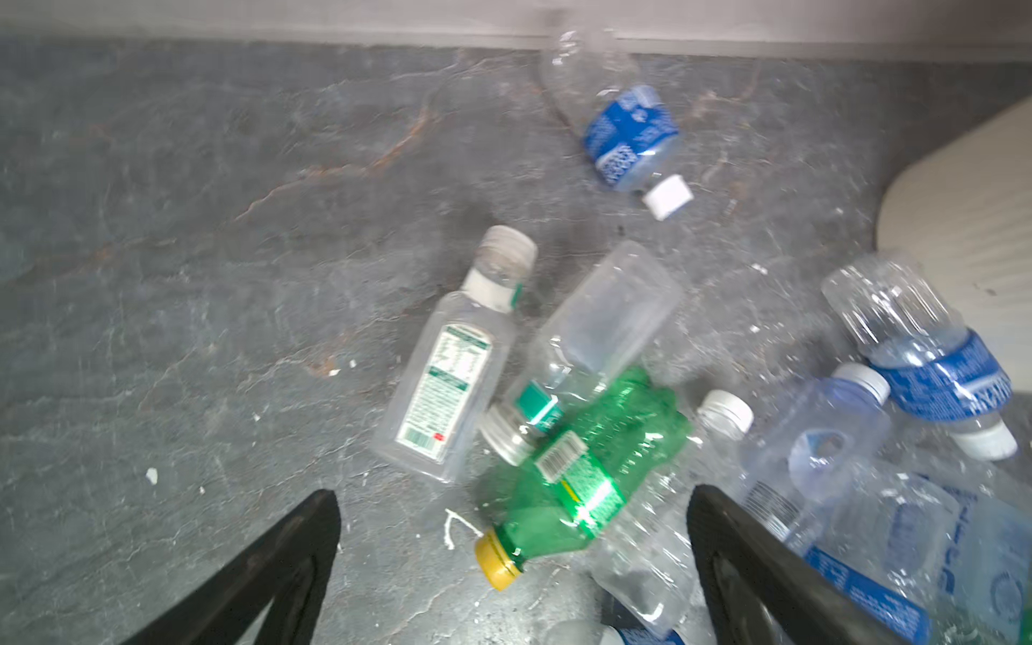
Q1. Assuming the axes x right, y down, z forward, what is the location of the green-printed label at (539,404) in cm relative to the camera?
A1. (1.6, 6.2, 24.2)

